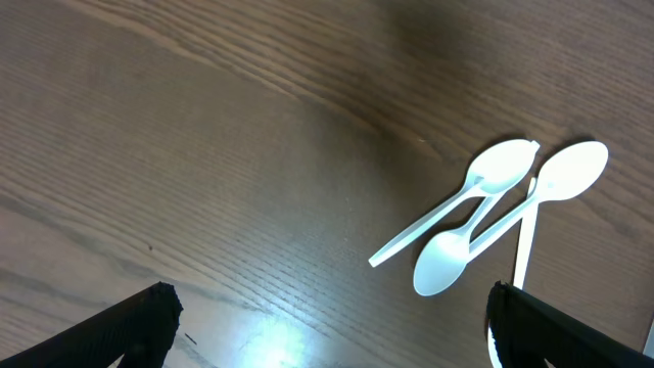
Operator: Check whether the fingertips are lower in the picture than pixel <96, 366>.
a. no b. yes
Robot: a. no
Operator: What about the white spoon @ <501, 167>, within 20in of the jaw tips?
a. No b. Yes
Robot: b. Yes
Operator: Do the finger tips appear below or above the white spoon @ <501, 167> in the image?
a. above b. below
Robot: b. below
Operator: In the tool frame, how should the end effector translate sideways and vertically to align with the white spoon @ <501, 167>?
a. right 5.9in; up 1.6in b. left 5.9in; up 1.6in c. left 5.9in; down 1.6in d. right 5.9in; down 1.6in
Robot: d. right 5.9in; down 1.6in
